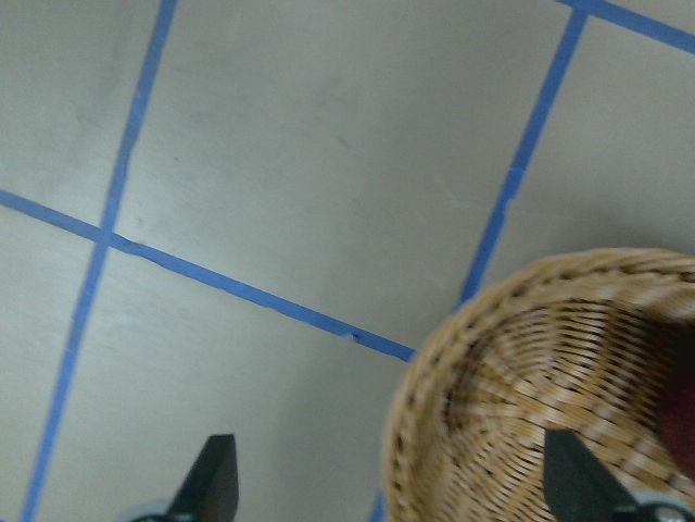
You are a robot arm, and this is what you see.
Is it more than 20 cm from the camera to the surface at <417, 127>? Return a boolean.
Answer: True
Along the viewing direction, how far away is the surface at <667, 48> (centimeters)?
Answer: 29.6 cm.
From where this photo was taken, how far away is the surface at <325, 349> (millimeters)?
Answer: 339 mm.
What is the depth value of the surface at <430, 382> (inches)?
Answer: 10.3 in.
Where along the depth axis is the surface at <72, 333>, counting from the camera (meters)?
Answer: 0.351 m.
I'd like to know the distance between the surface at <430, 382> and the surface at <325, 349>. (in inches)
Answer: 3.8 in.
